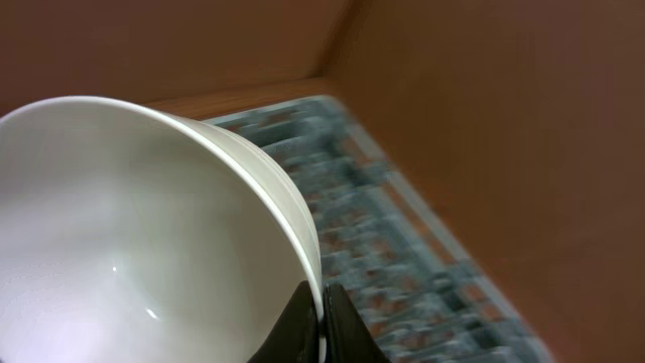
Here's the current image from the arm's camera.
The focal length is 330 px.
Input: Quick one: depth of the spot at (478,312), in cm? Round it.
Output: 45
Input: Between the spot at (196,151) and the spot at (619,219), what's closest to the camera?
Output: spot at (196,151)
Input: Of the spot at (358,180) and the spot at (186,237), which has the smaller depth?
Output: spot at (186,237)
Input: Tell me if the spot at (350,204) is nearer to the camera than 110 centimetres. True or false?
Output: True.
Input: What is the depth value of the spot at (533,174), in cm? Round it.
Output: 51
